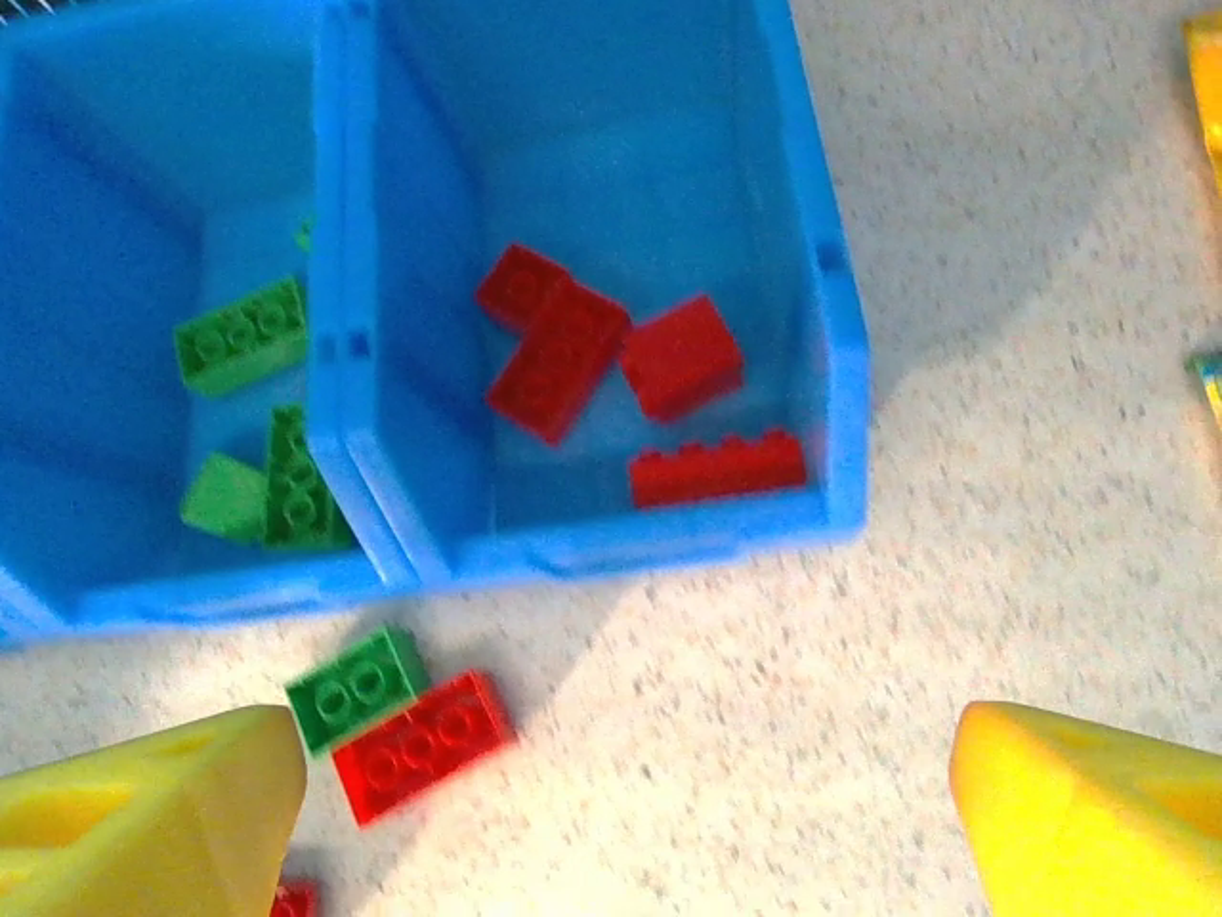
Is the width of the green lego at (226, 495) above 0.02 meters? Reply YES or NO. YES
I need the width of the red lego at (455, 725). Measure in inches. roughly 1.2 inches
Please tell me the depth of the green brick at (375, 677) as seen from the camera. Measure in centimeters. roughly 29.5 centimeters
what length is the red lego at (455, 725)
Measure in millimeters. roughly 68 millimeters
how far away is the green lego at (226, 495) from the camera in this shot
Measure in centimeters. roughly 31.3 centimeters
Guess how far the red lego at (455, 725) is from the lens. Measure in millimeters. roughly 282 millimeters
